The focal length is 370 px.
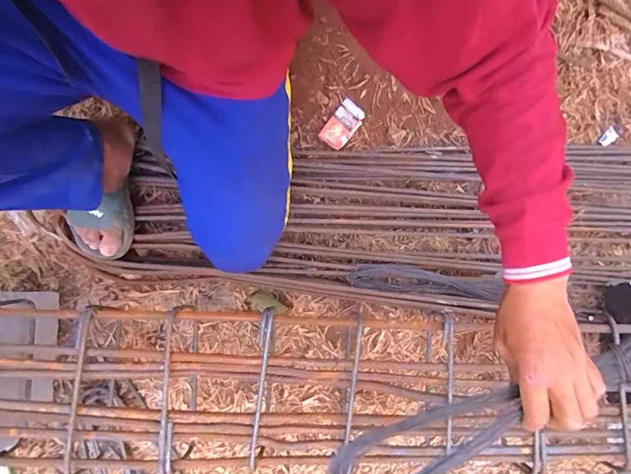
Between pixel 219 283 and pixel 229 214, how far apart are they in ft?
0.932

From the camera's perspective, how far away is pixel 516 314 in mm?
354

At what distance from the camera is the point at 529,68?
31.1 centimetres

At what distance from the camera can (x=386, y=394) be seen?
0.746 metres

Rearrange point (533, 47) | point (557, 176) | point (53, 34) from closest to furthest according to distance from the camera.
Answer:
1. point (533, 47)
2. point (557, 176)
3. point (53, 34)

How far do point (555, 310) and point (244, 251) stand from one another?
44.3cm

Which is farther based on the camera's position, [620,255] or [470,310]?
[620,255]

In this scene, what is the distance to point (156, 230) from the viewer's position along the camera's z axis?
82.7 centimetres

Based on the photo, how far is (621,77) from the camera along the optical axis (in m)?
0.949

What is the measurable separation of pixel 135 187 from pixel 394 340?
643 mm

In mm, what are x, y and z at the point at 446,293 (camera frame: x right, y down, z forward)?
(277, 119, 765)

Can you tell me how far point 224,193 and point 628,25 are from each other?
3.829 feet

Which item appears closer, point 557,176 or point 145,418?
point 557,176

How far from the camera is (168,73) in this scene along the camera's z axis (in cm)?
46.0

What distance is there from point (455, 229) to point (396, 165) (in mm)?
201

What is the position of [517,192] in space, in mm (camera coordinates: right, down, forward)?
(194, -43, 348)

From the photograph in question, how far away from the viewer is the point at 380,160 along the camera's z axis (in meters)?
0.848

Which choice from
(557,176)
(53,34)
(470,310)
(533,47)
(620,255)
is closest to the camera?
(533,47)

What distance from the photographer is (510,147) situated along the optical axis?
1.124 ft

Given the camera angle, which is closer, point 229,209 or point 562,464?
point 229,209

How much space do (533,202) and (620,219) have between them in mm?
750

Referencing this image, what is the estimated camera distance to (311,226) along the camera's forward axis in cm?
81.5

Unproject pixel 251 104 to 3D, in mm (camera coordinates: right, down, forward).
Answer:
(-87, -183, 527)
